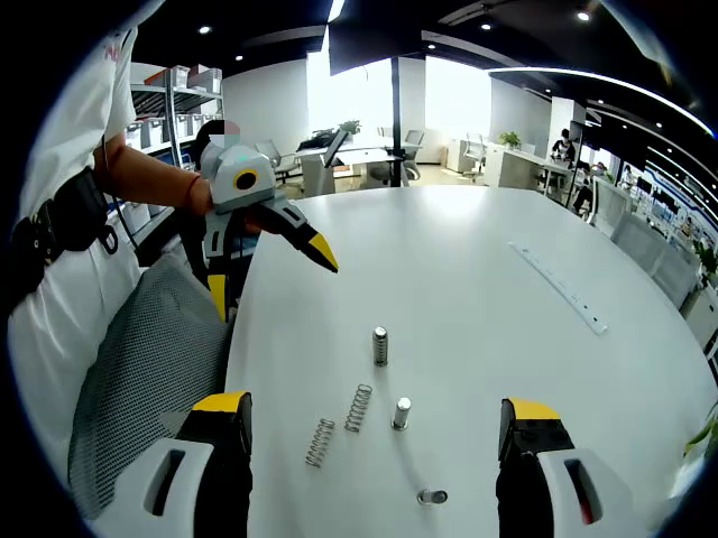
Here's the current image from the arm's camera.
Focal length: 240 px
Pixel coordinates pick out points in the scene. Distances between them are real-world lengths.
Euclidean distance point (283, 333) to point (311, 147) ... 107 inches.
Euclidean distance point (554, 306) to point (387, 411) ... 13 inches.
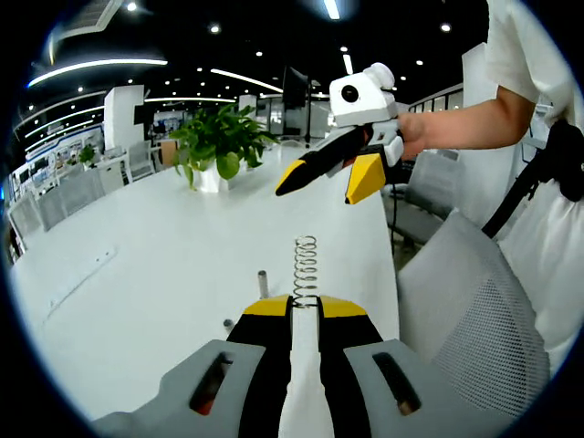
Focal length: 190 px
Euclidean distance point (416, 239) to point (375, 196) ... 24 inches.
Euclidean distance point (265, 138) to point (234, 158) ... 5 inches.
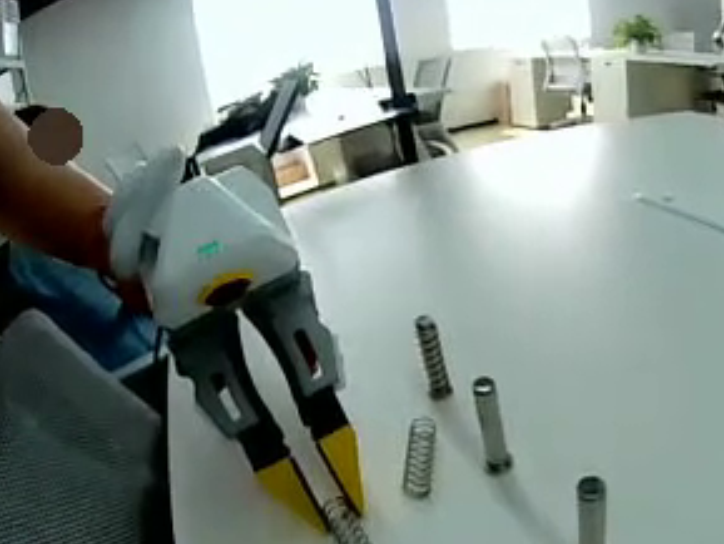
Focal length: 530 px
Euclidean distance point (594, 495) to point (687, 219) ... 18 inches.
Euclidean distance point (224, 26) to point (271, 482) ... 171 inches.
